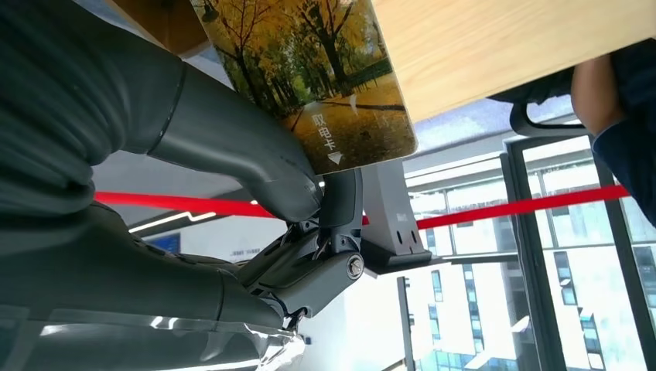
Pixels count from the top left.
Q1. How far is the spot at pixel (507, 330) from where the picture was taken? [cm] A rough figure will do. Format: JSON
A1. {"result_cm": 363}

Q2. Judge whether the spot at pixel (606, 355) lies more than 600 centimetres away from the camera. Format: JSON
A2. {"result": false}

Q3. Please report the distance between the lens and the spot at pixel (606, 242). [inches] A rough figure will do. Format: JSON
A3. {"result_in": 127}

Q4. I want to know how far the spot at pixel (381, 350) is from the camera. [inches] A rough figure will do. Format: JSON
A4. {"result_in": 147}

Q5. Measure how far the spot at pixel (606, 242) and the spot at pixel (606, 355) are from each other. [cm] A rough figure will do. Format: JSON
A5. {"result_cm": 104}

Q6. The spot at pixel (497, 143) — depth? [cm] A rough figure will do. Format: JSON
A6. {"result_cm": 339}

